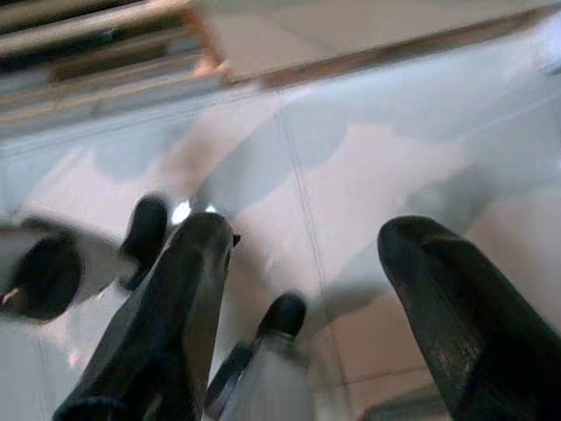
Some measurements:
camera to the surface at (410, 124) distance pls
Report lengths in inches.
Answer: 25.5 inches.
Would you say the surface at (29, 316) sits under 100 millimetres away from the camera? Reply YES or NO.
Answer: NO
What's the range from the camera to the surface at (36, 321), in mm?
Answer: Around 328 millimetres.
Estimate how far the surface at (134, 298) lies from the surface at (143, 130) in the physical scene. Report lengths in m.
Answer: Looks like 0.687 metres.
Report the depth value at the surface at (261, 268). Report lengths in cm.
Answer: Close to 66.9 centimetres.
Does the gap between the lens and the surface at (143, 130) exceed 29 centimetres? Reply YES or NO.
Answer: YES
